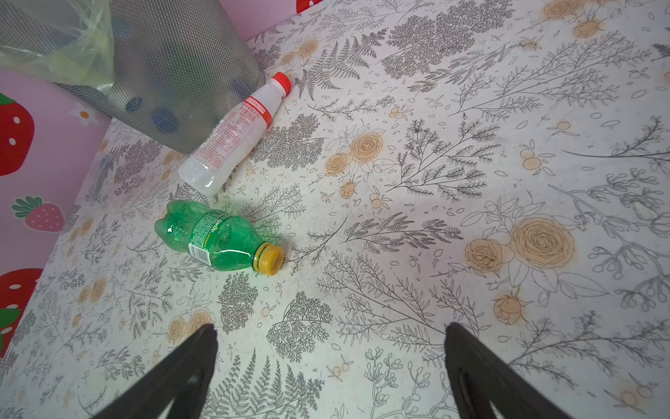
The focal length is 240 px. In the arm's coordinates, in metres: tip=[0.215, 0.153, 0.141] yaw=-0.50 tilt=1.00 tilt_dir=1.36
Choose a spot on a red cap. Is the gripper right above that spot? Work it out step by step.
Red cap: at (280, 76)
Spot straight below the gripper: (391, 334)
Error right in the picture ≈ -0.123 m
Error up in the picture ≈ 0.335 m
Picture right, in the arm's axes = (cos(yaw), sin(yaw)) = (cos(-0.50), sin(-0.50)) = (0.878, -0.479)
Picture up, in the arm's axes = (-sin(yaw), cos(yaw)) = (0.479, 0.878)
Move = error right × picture right + error up × picture up = -0.123 × (0.878, -0.479) + 0.335 × (0.479, 0.878) = (0.052, 0.353) m
Goal = tip + move = (0.215, 0.153) + (0.052, 0.353) = (0.267, 0.506) m
Length of the move = √(0.052² + 0.353²) = 0.357 m
Lined up (within 0.02 m)? 0.357 ≥ 0.02, so no
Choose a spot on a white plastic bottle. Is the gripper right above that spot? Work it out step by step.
White plastic bottle: at (210, 163)
Spot straight below the gripper: (391, 334)
Error right in the picture ≈ -0.202 m
Error up in the picture ≈ 0.189 m
Picture right, in the arm's axes = (cos(yaw), sin(yaw)) = (cos(-0.50), sin(-0.50)) = (0.878, -0.479)
Picture up, in the arm's axes = (-sin(yaw), cos(yaw)) = (0.479, 0.878)
Move = error right × picture right + error up × picture up = -0.202 × (0.878, -0.479) + 0.189 × (0.479, 0.878) = (-0.087, 0.263) m
Goal = tip + move = (0.215, 0.153) + (-0.087, 0.263) = (0.128, 0.416) m
Length of the move = √((-0.087)² + 0.263²) = 0.277 m
Lined up (within 0.02 m)? 0.277 ≥ 0.02, so no
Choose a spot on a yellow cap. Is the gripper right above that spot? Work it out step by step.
Yellow cap: at (268, 259)
Spot straight below the gripper: (391, 334)
Error right in the picture ≈ -0.112 m
Error up in the picture ≈ 0.065 m
Picture right, in the arm's axes = (cos(yaw), sin(yaw)) = (cos(-0.50), sin(-0.50)) = (0.878, -0.479)
Picture up, in the arm's axes = (-sin(yaw), cos(yaw)) = (0.479, 0.878)
Move = error right × picture right + error up × picture up = -0.112 × (0.878, -0.479) + 0.065 × (0.479, 0.878) = (-0.067, 0.111) m
Goal = tip + move = (0.215, 0.153) + (-0.067, 0.111) = (0.148, 0.264) m
Length of the move = √((-0.067)² + 0.111²) = 0.130 m
Lined up (within 0.02 m)? 0.130 ≥ 0.02, so no
